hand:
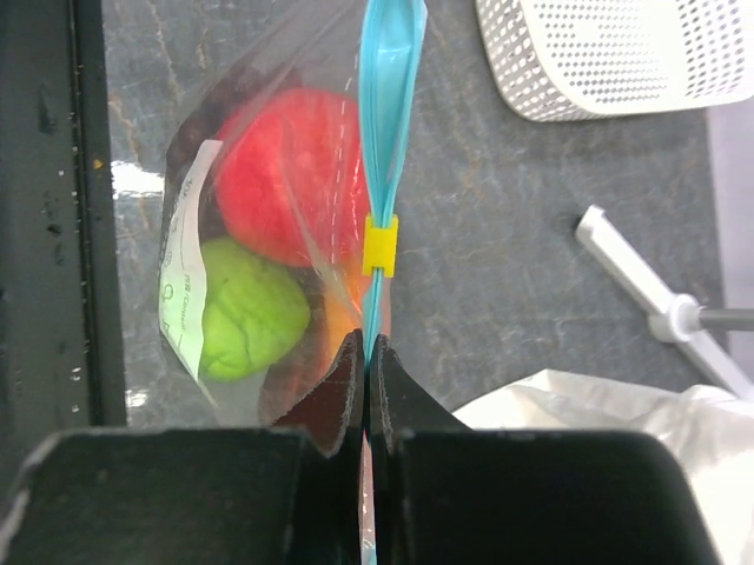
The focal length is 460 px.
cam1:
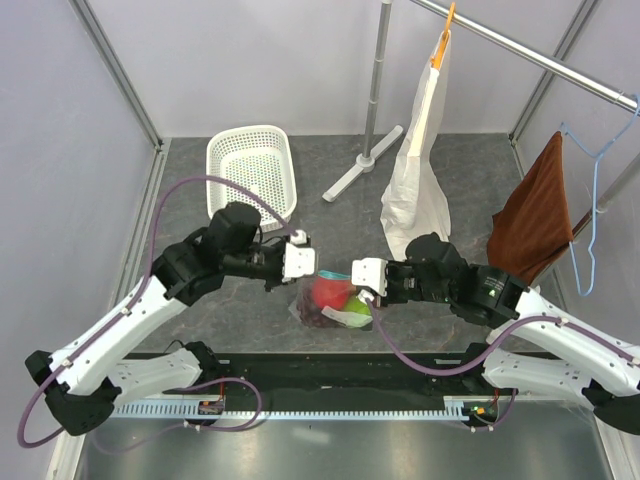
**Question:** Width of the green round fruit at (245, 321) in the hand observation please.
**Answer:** 4.4 cm

